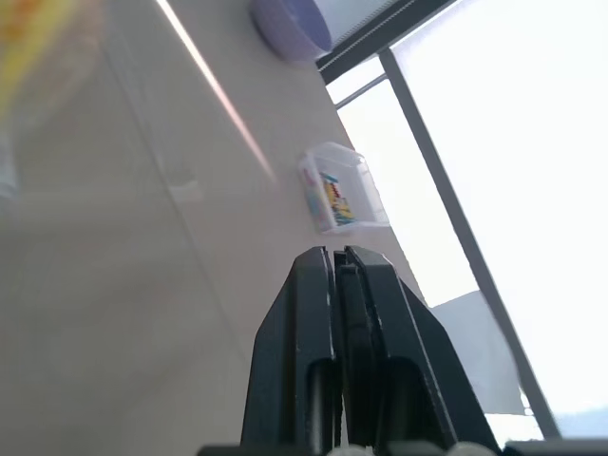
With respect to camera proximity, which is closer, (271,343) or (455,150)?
(271,343)

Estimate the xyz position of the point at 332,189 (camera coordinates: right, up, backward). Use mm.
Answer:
(41, 50, -465)

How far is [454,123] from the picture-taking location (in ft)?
2.392

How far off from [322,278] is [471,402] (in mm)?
33

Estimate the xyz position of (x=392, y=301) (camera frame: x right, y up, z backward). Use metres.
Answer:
(0.017, -0.013, -0.069)

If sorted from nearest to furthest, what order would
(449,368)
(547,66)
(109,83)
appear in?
(449,368) < (109,83) < (547,66)

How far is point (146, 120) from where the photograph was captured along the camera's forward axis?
278 mm

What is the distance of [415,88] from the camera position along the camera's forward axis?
0.763m

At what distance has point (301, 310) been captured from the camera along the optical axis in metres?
0.069

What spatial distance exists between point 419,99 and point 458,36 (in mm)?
132

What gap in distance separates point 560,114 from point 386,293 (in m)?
0.744

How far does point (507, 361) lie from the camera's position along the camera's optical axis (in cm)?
34.8

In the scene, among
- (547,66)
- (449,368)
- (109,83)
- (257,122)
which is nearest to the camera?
(449,368)

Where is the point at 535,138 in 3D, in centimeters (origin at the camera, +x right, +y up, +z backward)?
(42.1, 16.5, -65.8)

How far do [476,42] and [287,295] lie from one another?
0.796 m

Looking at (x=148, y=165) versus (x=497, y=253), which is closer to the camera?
(x=148, y=165)

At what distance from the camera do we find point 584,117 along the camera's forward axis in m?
0.617

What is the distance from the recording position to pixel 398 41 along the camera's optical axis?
30.20 inches

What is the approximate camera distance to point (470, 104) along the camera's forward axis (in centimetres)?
71.1

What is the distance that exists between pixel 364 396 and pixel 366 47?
2.703 ft

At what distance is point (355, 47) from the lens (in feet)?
2.546

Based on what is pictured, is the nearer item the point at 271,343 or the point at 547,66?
the point at 271,343

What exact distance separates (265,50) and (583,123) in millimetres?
544
